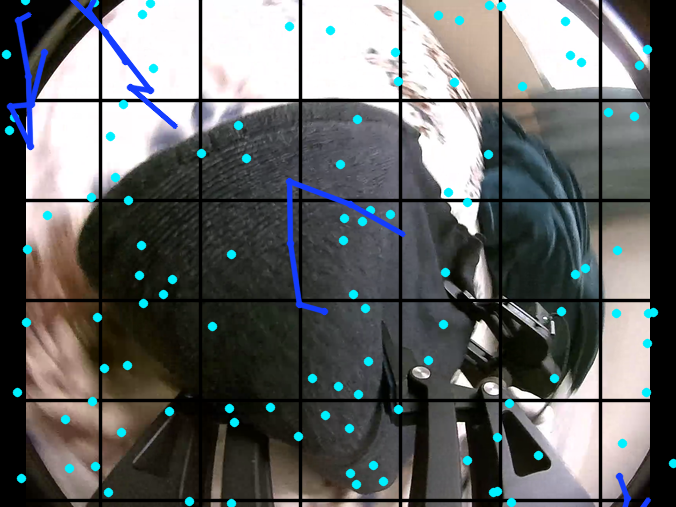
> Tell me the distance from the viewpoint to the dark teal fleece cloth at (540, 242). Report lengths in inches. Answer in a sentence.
It's about 14.7 inches away.
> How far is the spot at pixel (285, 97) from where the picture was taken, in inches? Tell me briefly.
6.0 inches from the camera.
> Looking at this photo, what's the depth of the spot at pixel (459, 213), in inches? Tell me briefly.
Around 14.6 inches.
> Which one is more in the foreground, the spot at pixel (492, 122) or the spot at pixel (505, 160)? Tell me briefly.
The spot at pixel (505, 160), by the look of it.
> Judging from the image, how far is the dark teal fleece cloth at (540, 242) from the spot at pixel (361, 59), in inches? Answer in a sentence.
I get 18.9 inches.
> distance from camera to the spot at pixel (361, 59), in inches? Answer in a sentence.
That's 9.5 inches.
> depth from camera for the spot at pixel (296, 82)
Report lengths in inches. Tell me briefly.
6.3 inches from the camera.
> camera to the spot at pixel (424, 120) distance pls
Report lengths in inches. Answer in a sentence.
The depth is 13.0 inches.
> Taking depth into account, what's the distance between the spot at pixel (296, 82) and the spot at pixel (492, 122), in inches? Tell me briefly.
Looks like 30.9 inches.
